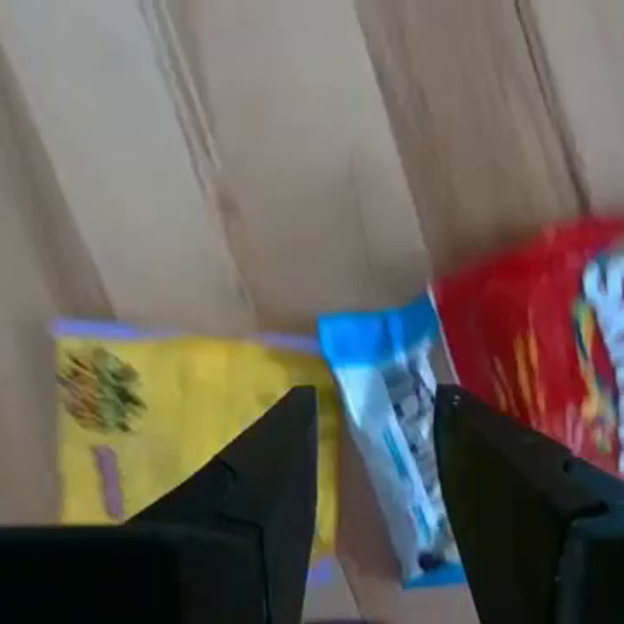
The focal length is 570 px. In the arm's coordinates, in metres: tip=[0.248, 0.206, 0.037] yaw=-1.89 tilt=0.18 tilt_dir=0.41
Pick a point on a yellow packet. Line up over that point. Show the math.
Yellow packet: at (165, 416)
Going straight down, the gripper lands at: (388, 362)
Gap right in the picture ≈ -0.058 m
Gap up in the picture ≈ -0.018 m
Picture right, in the arm's axes = (cos(yaw), sin(yaw)) = (cos(-1.89), sin(-1.89)) = (-0.314, -0.949)
Picture up, in the arm's axes = (-sin(yaw), cos(yaw)) = (0.949, -0.314)
Move = gap right · picture right + gap up · picture up = -0.058 · (-0.314, -0.949) + (-0.018) · (0.949, -0.314) = (0.001, 0.061) m
Goal = tip + move = (0.248, 0.206) + (0.001, 0.061) = (0.249, 0.267) m
Distance to move = √(0.001² + 0.061²) = 0.061 m
Already lined up (within 0.02 m)? 0.061 ≥ 0.02, so no
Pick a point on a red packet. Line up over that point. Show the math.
Red packet: at (597, 366)
Going straight down, the gripper lands at: (388, 362)
Gap right in the picture ≈ 0.051 m
Gap up in the picture ≈ -0.001 m
Picture right, in the arm's axes = (cos(yaw), sin(yaw)) = (cos(-1.89), sin(-1.89)) = (-0.314, -0.949)
Picture up, in the arm's axes = (-sin(yaw), cos(yaw)) = (0.949, -0.314)
Move = gap right · picture right + gap up · picture up = 0.051 · (-0.314, -0.949) + (-0.001) · (0.949, -0.314) = (-0.017, -0.048) m
Goal = tip + move = (0.248, 0.206) + (-0.017, -0.048) = (0.231, 0.158) m
Distance to move = √((-0.017)² + (-0.048)²) = 0.051 m
Already lined up (within 0.02 m)? 0.051 ≥ 0.02, so no
